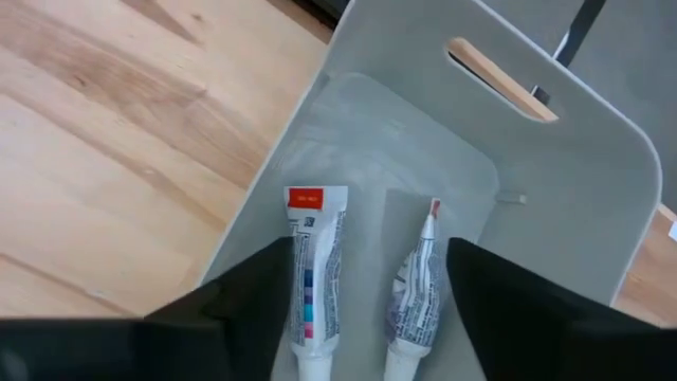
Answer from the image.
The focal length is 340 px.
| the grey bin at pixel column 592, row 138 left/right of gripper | right |
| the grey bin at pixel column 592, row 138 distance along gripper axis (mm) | 42 |
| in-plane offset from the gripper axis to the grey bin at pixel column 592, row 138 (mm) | right 93; up 28 |
